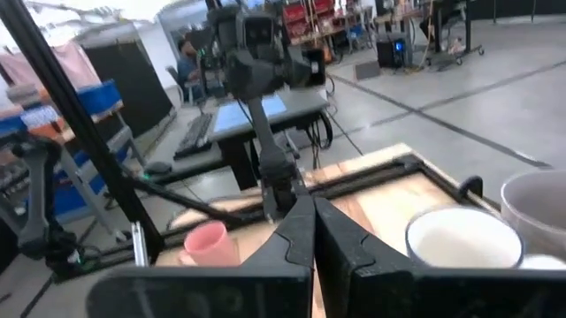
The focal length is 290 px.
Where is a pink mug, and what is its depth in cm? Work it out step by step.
Pixel: (210, 250)
Endpoints: (184, 243), (234, 243)
Apparent span = 234 - 184 = 50 px
Real span ≈ 10.6 cm
Distance = focal length × real span / apparent span = 290 × 10.6 / 50 = 61.5 cm
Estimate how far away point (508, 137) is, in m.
2.667
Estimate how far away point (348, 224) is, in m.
0.080
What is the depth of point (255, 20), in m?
0.468
